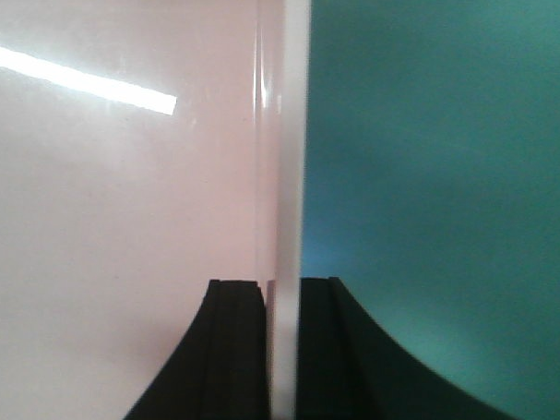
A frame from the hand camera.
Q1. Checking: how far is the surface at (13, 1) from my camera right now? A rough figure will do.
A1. about 6 in

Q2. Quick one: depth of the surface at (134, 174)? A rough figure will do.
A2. about 7 in

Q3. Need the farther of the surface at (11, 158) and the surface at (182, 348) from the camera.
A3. the surface at (11, 158)

